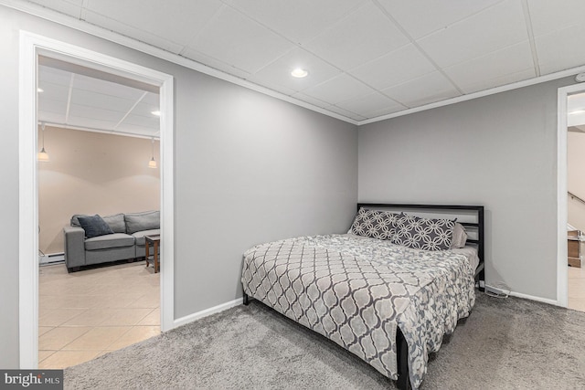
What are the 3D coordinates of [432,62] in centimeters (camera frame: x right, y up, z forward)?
(133, 126, 241)

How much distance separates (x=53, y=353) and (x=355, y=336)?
7.49 ft

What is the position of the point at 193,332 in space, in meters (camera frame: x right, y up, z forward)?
(-0.87, -1.21, 2.22)

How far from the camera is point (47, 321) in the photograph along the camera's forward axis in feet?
8.08

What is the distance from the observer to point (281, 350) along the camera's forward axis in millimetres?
1984

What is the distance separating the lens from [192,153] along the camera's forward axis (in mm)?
2436

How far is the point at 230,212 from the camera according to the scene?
2.73 metres

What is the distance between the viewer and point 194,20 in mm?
1842

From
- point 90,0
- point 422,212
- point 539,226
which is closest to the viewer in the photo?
point 90,0

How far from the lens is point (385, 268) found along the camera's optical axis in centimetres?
208

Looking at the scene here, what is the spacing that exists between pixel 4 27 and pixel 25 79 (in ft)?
1.03

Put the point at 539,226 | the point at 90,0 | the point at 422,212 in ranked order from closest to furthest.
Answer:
the point at 90,0 → the point at 539,226 → the point at 422,212

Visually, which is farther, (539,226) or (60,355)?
(539,226)

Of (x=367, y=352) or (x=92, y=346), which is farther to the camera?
(x=92, y=346)

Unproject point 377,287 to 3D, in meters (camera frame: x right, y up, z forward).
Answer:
(0.57, -0.62, 1.72)

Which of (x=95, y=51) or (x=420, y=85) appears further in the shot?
(x=420, y=85)

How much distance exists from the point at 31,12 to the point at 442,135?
4.18 m

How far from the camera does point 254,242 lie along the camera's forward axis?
295cm

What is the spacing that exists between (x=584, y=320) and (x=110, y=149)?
24.4ft

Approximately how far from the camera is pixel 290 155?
3.32 metres

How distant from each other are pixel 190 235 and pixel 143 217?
349cm

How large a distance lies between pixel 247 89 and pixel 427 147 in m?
2.58

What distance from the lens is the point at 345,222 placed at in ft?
13.6
